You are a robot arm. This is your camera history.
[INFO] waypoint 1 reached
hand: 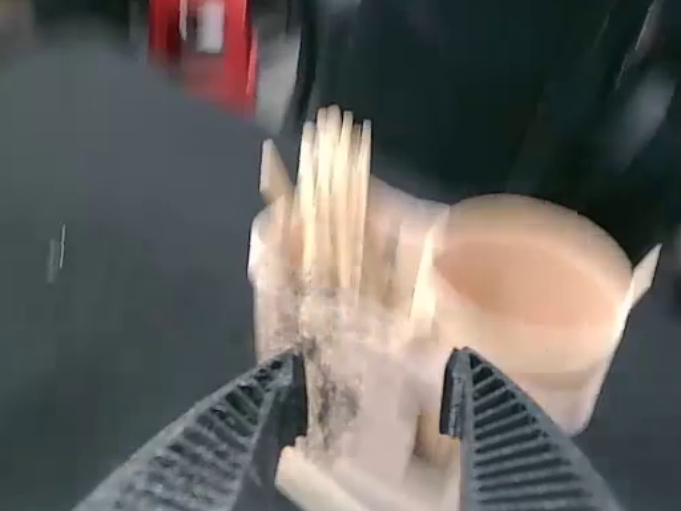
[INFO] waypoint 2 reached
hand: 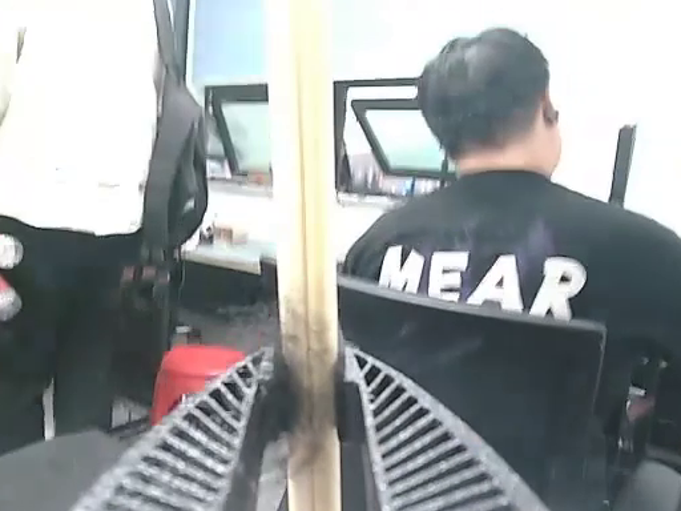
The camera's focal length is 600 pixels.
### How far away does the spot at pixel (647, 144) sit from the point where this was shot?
68.2 in

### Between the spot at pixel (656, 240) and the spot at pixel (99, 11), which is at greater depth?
The spot at pixel (99, 11)

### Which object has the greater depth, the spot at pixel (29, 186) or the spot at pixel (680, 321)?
The spot at pixel (29, 186)

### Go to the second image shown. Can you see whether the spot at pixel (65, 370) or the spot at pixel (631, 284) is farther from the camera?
The spot at pixel (65, 370)

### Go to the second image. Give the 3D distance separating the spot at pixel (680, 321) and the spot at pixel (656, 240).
3.8 in

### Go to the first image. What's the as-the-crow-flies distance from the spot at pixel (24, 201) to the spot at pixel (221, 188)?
5.4 in

